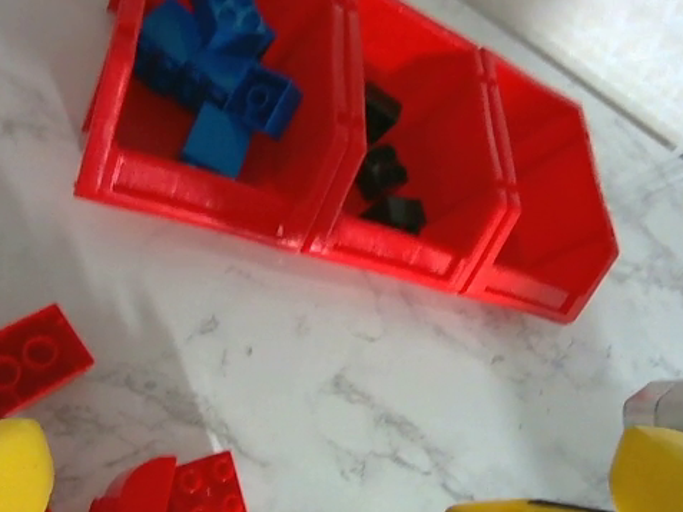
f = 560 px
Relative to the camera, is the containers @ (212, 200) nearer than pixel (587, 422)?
Yes.
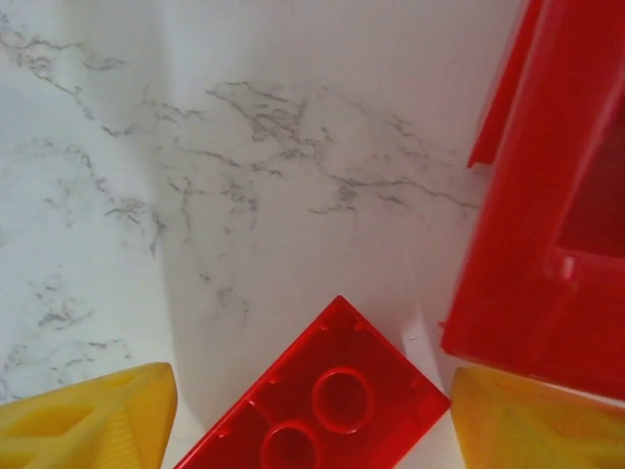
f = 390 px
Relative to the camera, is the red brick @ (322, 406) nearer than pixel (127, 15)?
Yes.
